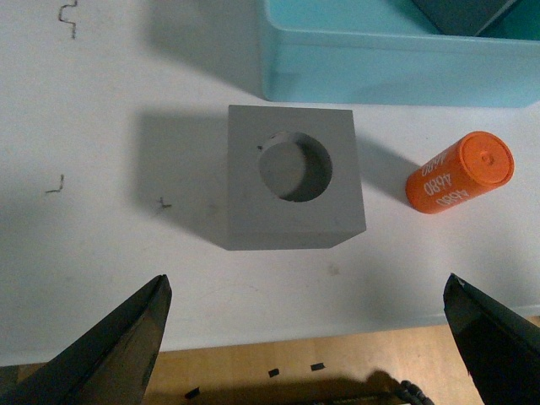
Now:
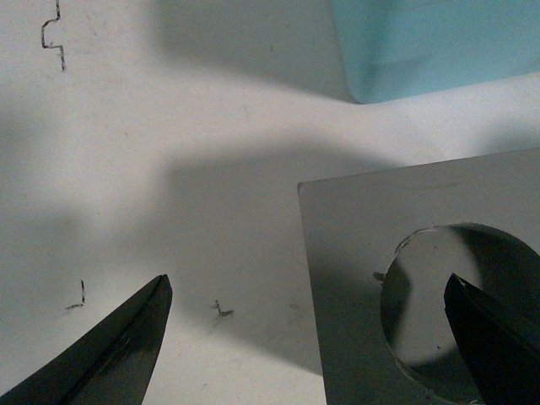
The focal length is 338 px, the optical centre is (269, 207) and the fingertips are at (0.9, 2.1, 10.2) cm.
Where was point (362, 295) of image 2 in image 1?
[251, 154]
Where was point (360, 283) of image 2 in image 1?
[251, 149]
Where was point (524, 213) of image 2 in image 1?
[324, 133]
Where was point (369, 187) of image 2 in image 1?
[261, 111]
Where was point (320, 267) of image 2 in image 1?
[233, 141]
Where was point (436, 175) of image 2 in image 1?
[291, 112]
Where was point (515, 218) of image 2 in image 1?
[320, 133]
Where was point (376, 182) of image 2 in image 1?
[264, 110]
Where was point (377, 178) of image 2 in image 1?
[265, 108]
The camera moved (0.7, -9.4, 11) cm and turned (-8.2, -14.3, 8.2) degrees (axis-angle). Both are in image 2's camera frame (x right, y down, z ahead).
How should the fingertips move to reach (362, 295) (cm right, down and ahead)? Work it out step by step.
In image 1: (251, 154)
Lens distortion: small
Without the rotation = (251, 154) rotated by (8.2, 14.3, -8.2) degrees = (325, 99)
Shift in y = 99 - 295 = -196 px
Pixels from centre = 99 - 207 = -108 px
Depth = (focal length * move down - pixels from centre * move ahead) / shift = (338 * (-9.4) - (-108) * 11) / (-196) = (-3177.2 - (-1188)) / (-196) = -1989.2 / (-196) = 10.1 cm
Right of the camera = (x - centre x) * depth / focal length = (362 - 269) * 10.1 / 338 = 2.8 cm
Down from the camera = (y - centre y) * depth / focal length = (295 - 207) * 10.1 / 338 = 2.6 cm
From the fingertips = (right, down, depth) - fingertips = (2.8, 2.6, 10.1) - (0.9, 2.1, 10.2) = (1.9, 0.5, -0.1) cm
Between the fingers? yes
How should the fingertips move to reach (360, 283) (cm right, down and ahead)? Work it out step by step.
In image 1: (251, 149)
Lens distortion: small
Without the rotation = (251, 149) rotated by (8.2, 14.3, -8.2) degrees = (325, 93)
Shift in y = 93 - 283 = -190 px
Pixels from centre = 93 - 207 = -114 px
Depth = (focal length * move down - pixels from centre * move ahead) / shift = (338 * (-9.4) - (-114) * 11) / (-190) = (-3177.2 - (-1254)) / (-190) = -1923.2 / (-190) = 10.1 cm
Right of the camera = (x - centre x) * depth / focal length = (360 - 269) * 10.1 / 338 = 2.7 cm
Down from the camera = (y - centre y) * depth / focal length = (283 - 207) * 10.1 / 338 = 2.3 cm
From the fingertips = (right, down, depth) - fingertips = (2.7, 2.3, 10.1) - (0.9, 2.1, 10.2) = (1.8, 0.2, -0.1) cm
Between the fingers? yes
